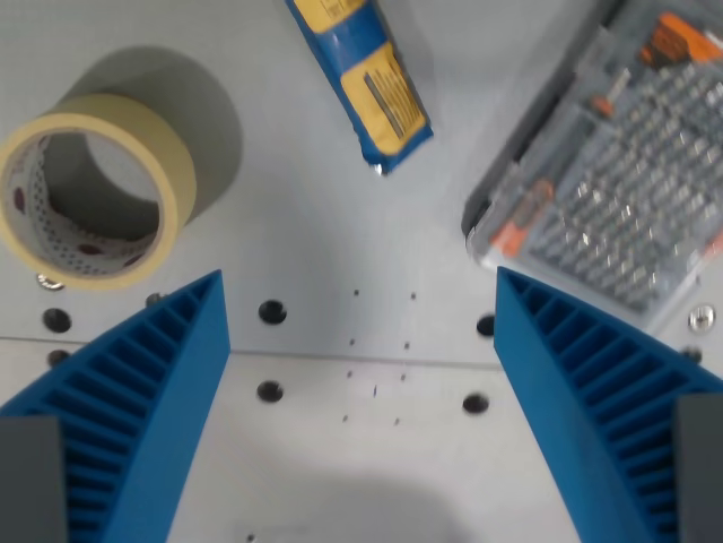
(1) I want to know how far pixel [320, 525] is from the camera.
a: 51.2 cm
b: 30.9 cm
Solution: a: 51.2 cm
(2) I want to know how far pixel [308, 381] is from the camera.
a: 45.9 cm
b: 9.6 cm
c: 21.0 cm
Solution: a: 45.9 cm
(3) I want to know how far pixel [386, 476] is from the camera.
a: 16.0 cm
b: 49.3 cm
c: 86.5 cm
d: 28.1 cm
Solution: b: 49.3 cm
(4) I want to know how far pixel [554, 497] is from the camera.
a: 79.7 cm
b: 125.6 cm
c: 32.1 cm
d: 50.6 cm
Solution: d: 50.6 cm
